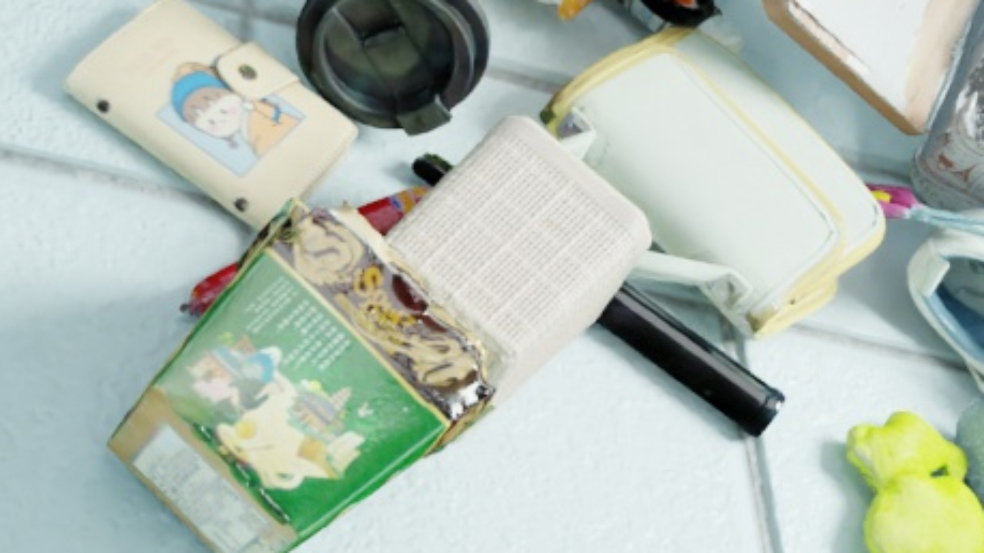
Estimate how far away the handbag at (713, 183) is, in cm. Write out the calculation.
Edge pixels: (600, 60), (835, 294)
Actual span ≈ 16.7 cm
Span in the image = √((835 − 600)² + (294 − 60)²) = 332 px
Focal length ≈ 1970 px
Depth = focal length × actual span / span in the image = 1970 × 16.7 / 332 = 99.1 cm
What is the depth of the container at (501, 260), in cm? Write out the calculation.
Edge pixels: (528, 118), (491, 405)
Actual span ≈ 12.9 cm
Span in the image = √((528 − 491)² + (405 − 118)²) = 289 px
Depth = focal length × actual span / span in the image = 1970 × 12.9 / 289 = 87.9 cm
